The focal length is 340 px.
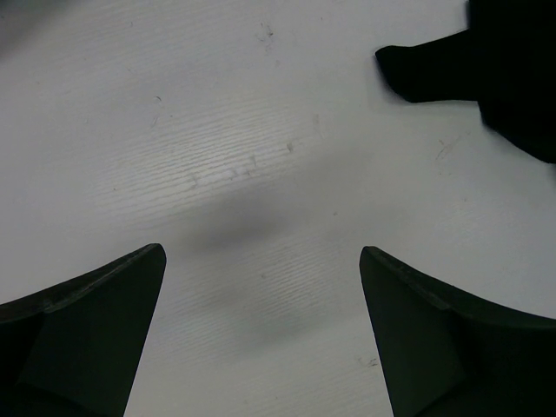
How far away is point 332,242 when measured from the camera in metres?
0.269

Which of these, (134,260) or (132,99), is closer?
(134,260)

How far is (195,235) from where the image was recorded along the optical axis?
0.837 feet

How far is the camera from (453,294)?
8.9 centimetres

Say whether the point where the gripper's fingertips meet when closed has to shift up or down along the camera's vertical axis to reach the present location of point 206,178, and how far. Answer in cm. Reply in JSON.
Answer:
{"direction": "up", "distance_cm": 4.3}

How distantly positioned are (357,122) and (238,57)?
0.102 meters

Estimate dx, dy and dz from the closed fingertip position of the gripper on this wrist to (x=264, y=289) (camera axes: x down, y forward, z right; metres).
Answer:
(0.042, 0.116, -0.002)

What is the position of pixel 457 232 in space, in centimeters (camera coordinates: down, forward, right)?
(1.5, 28.2, 15.3)

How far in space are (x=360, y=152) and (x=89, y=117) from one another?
0.201 meters

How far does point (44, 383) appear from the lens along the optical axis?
2.92 inches

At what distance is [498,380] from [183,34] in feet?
0.865

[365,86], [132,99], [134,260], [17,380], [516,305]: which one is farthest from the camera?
[516,305]

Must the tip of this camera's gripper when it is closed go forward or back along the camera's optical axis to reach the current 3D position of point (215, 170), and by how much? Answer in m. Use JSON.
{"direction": "forward", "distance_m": 0.104}

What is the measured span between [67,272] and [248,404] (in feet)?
0.566

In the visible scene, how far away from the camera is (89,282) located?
0.322 feet

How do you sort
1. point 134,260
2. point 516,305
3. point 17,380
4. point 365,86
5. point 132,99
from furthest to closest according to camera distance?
point 516,305 → point 365,86 → point 132,99 → point 134,260 → point 17,380

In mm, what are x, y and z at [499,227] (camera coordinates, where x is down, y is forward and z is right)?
(11, 287, 192)

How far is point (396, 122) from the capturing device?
0.267 m

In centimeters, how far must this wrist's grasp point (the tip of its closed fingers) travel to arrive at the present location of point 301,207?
11.9

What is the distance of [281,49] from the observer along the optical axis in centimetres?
25.2

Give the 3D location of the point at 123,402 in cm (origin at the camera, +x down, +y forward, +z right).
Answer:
(6.4, 11.3, -5.1)

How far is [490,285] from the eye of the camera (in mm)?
291

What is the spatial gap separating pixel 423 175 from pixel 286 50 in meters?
0.146

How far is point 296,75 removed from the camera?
25.5 cm

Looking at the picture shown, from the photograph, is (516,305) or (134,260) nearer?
(134,260)

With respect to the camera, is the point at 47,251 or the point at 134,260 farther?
the point at 47,251

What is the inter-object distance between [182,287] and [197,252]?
0.097 ft
